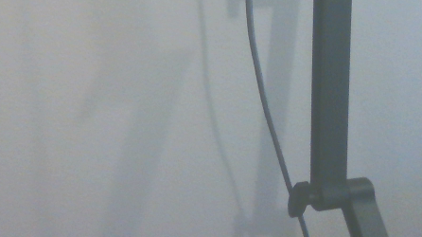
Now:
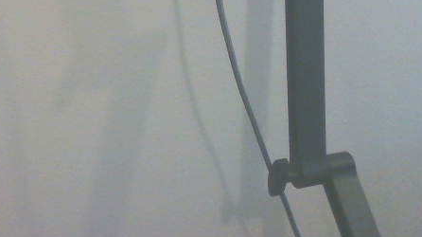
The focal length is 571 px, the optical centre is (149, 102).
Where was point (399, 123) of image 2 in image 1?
[412, 149]
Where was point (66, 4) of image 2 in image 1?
[98, 21]
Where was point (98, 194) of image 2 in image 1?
[116, 206]
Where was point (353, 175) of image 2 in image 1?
[372, 201]
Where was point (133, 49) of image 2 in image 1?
[159, 67]
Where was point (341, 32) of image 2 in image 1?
[360, 58]
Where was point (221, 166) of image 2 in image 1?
[237, 183]
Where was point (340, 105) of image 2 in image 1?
[355, 129]
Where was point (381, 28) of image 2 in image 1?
[399, 56]
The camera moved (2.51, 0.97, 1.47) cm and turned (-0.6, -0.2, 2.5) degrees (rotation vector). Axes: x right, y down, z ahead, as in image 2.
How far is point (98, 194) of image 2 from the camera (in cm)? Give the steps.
Match in image 1: (116, 206)
Lens distortion: small
Corrected for the turn = (116, 206) rotated by (0.6, 0.2, -2.5) degrees = (122, 201)
Shift in x = 122 − 98 = 24 px
Pixels from centre = 122 − 149 = -27 px
Depth = (focal length × move right − pixels from centre × move ahead) ÷ shift = (571 × 2.51 − (-27) × 1.47) ÷ 24 = (1433.21 − (-39.69)) ÷ 24 = 1472.9 ÷ 24 = 61.4 cm
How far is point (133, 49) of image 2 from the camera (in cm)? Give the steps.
Match in image 1: (159, 67)
Lens distortion: small
Corrected for the turn = (159, 67) rotated by (0.6, 0.2, -2.5) degrees = (159, 61)
Shift in x = 159 − 133 = 26 px
Pixels from centre = 159 − 149 = 10 px
Depth = (focal length × move right − pixels from centre × move ahead) ÷ shift = (571 × 2.51 − 10 × 1.47) ÷ 26 = (1433.21 − 14.7) ÷ 26 = 1418.51 ÷ 26 = 54.6 cm
